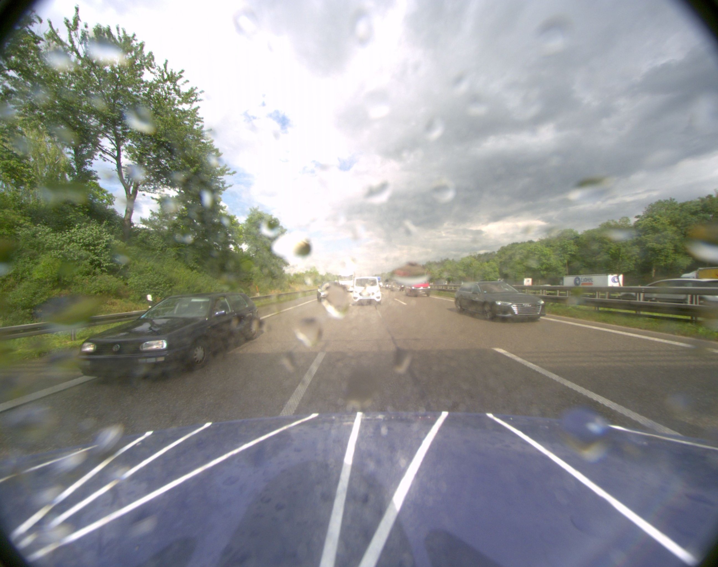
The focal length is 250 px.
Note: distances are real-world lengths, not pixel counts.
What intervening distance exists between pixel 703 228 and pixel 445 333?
277ft

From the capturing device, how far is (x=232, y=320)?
20.3 ft

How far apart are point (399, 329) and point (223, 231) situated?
22.6 meters

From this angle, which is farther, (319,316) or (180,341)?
(319,316)

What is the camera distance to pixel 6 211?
11.3 meters

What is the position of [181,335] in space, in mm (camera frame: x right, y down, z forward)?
(-3177, 882, 4479)

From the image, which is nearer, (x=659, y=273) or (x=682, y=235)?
(x=682, y=235)

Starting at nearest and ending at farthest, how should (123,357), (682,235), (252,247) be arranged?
1. (123,357)
2. (252,247)
3. (682,235)

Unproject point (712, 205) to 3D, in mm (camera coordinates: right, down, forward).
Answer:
(70425, -16050, 50382)

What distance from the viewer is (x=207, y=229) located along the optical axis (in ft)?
77.0

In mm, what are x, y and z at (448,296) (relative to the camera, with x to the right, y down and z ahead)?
(8004, 944, 23022)

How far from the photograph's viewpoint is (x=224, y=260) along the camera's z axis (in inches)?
1100

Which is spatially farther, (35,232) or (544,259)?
(544,259)

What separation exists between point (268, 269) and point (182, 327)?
99.2ft

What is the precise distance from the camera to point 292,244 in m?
40.7

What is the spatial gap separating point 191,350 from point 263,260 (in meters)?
30.5

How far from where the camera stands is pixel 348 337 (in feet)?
25.2

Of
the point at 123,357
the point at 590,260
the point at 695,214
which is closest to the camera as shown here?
the point at 123,357

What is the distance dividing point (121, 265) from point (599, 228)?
108 m

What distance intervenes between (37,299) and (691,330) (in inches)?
772

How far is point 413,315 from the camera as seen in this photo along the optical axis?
12347 mm

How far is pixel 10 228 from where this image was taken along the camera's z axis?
10.9 m

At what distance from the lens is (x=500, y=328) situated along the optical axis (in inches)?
333
